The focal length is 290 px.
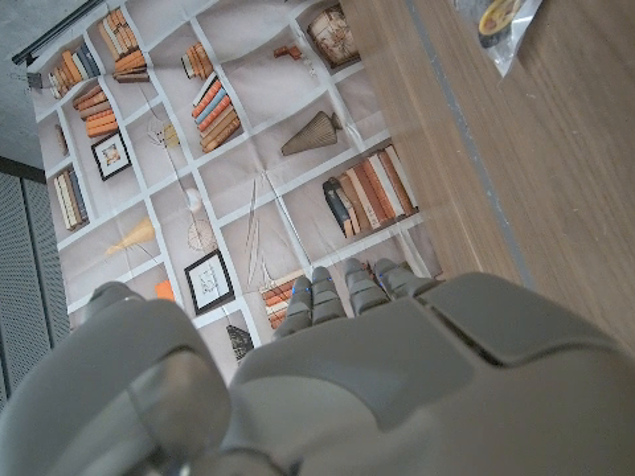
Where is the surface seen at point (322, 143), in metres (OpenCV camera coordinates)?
(0.006, -0.186, 0.641)

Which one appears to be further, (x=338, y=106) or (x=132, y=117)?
(x=132, y=117)

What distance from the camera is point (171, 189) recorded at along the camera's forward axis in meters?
0.677

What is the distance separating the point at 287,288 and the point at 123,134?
57.4 centimetres

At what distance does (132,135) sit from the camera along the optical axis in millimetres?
716

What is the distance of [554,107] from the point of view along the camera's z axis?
0.221 m

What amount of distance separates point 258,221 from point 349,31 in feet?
1.389

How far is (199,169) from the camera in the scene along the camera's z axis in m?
0.673

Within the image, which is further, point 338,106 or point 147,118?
point 147,118

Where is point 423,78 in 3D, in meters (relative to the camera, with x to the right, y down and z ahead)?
(0.131, -0.185, 0.395)

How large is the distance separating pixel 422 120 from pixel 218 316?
504 millimetres

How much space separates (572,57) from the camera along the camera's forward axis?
0.644ft

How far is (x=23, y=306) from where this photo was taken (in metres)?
1.134

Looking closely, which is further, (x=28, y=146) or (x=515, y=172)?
(x=28, y=146)

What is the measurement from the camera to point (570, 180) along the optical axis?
0.228 metres

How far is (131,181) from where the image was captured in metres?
0.697

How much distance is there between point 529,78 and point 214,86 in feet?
2.122
